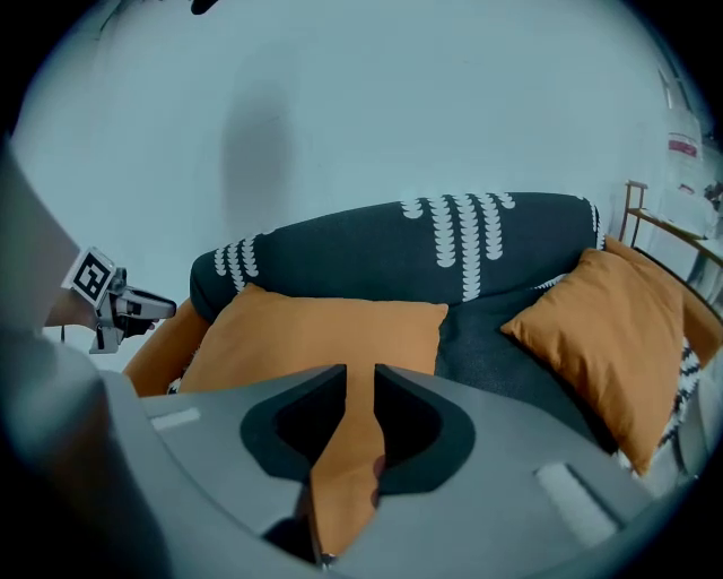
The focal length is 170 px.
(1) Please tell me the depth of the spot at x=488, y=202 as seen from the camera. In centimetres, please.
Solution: I'd estimate 34.0 cm.
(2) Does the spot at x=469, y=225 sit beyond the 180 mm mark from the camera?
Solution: Yes
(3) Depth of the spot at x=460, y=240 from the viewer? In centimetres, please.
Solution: The spot at x=460, y=240 sits about 36.5 cm away.
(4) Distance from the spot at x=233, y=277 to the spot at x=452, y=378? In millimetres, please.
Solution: approx 619 mm
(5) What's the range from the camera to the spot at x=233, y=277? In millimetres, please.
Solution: It's roughly 456 mm from the lens.
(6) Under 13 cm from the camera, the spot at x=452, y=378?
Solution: No
